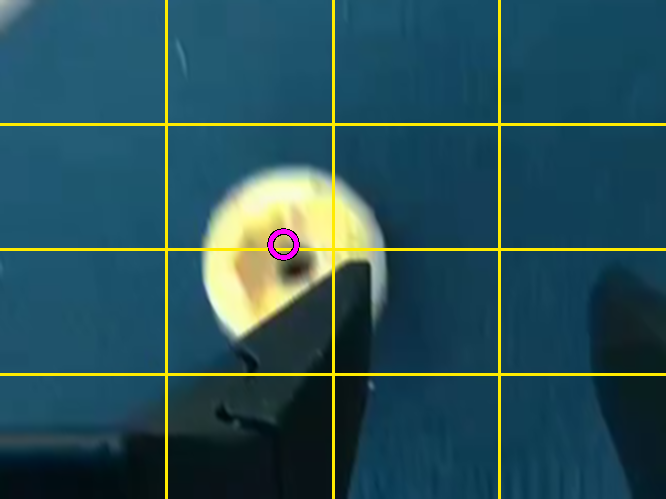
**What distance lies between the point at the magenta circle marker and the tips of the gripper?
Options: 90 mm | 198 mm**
90 mm

